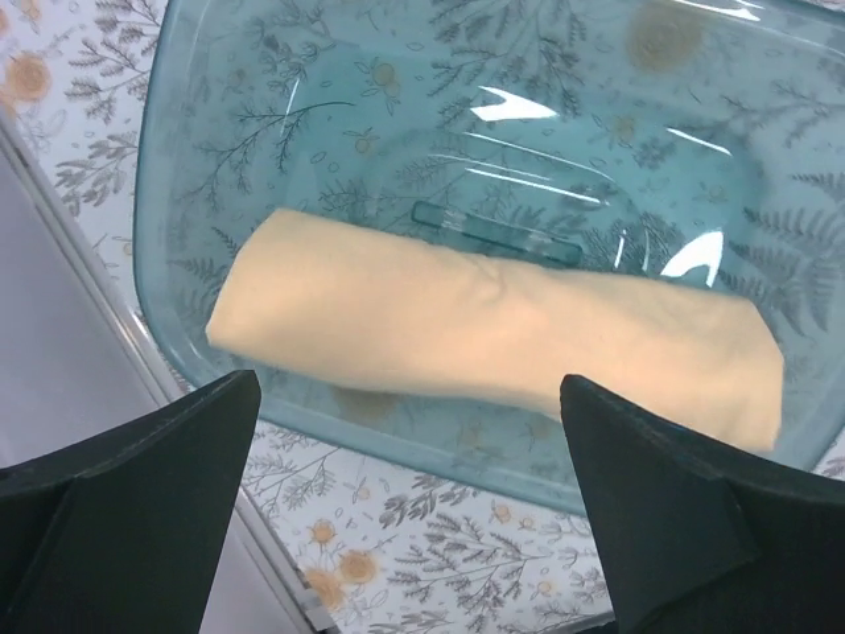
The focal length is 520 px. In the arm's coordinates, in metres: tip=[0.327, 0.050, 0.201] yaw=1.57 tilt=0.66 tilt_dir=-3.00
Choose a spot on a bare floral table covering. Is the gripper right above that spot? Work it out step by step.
Bare floral table covering: pixel (405, 551)
Where the gripper would land: (435, 305)
Error right in the picture ≈ -0.024 m
Error up in the picture ≈ -0.200 m
Picture right, in the arm's axes = (cos(yaw), sin(yaw)) = (cos(1.57), sin(1.57)) = (0.001, 1.000)
Picture up, in the arm's axes = (-sin(yaw), cos(yaw)) = (-1.000, 0.001)
Move = error right · picture right + error up · picture up = -0.024 · (0.001, 1.000) + (-0.200) · (-1.000, 0.001) = (0.200, -0.024) m
New position = tip + move = (0.327, 0.050) + (0.200, -0.024) = (0.527, 0.026) m
Length of the move = √(0.200² + (-0.024)²) = 0.201 m
Lined up (within 0.02 m)? 0.201 ≥ 0.02, so no
